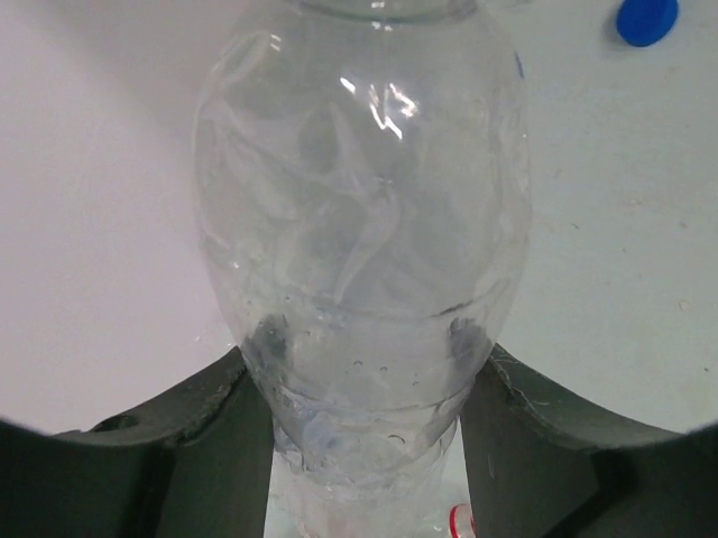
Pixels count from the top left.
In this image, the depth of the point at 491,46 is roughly 0.348 m.
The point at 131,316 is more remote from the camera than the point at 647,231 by 0.405 m.
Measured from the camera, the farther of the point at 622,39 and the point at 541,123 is the point at 541,123.
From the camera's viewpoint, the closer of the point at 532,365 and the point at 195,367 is the point at 532,365.
